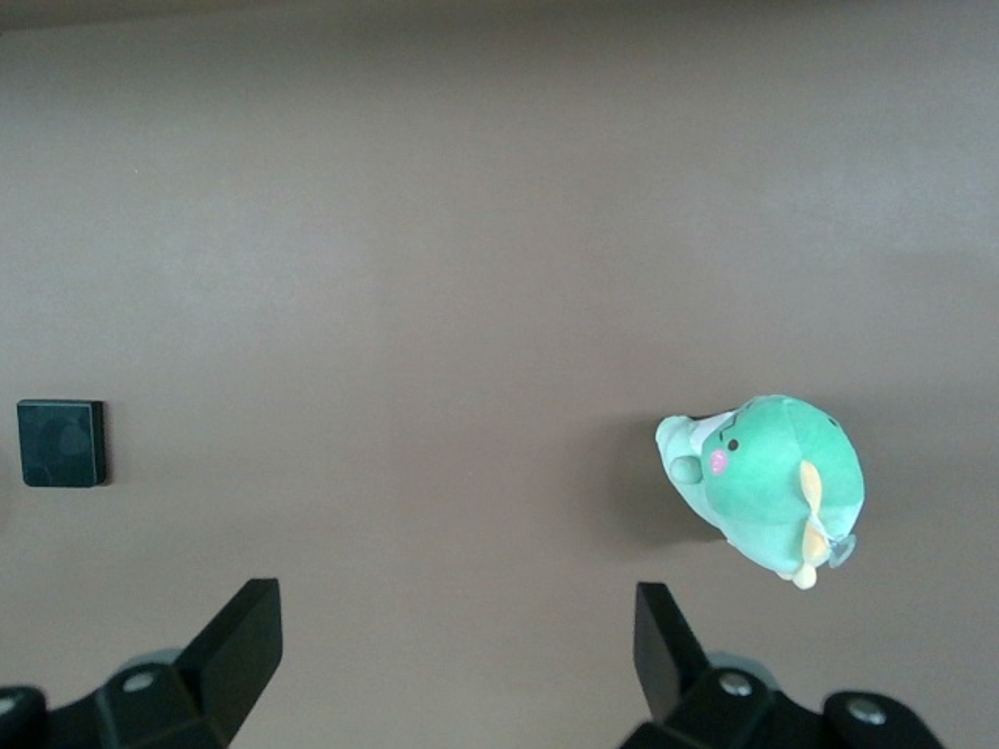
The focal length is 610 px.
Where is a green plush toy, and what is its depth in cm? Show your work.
Pixel: (768, 468)
Edge pixels: (719, 528), (823, 414)
Size in the image = √((823 − 719)² + (528 − 414)²) = 154 px
Real size ≈ 10.7 cm
Distance = focal length × real size / size in the image = 610 × 10.7 / 154 = 42.4 cm
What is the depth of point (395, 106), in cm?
54.2
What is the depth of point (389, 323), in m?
0.565
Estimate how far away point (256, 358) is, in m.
0.573
